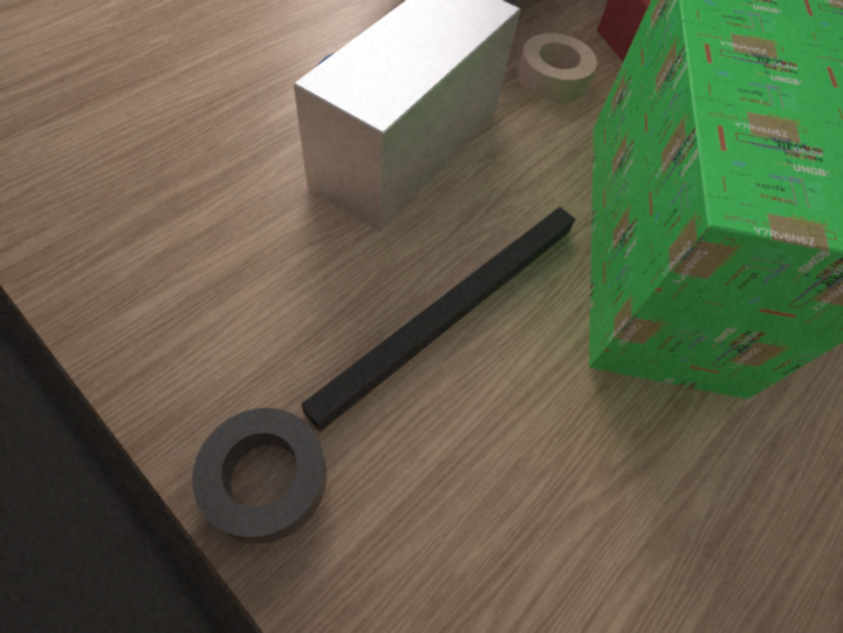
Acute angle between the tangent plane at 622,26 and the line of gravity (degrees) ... 0°
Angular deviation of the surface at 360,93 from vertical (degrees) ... 90°
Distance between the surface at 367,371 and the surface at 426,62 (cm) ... 17.0 cm
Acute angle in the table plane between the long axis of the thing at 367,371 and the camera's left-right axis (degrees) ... 43°
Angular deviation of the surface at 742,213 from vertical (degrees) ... 90°
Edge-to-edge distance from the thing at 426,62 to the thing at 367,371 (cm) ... 6.2 cm
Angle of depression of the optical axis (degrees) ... 59°
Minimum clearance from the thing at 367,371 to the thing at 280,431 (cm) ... 0.4 cm
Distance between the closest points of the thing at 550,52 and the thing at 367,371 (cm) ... 11.8 cm
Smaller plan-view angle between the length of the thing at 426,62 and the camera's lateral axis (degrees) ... 56°
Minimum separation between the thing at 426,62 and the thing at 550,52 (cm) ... 3.9 cm
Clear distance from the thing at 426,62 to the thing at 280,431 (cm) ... 12.8 cm
